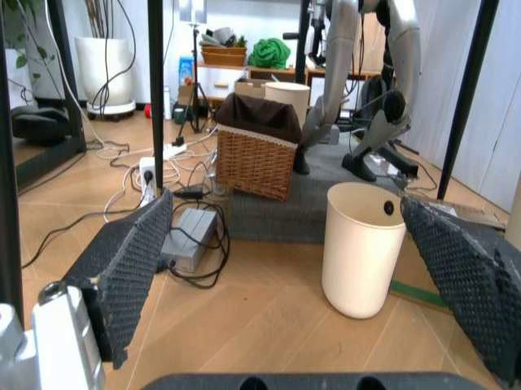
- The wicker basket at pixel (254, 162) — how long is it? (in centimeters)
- 28.6cm
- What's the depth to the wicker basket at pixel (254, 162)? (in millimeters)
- 1019mm
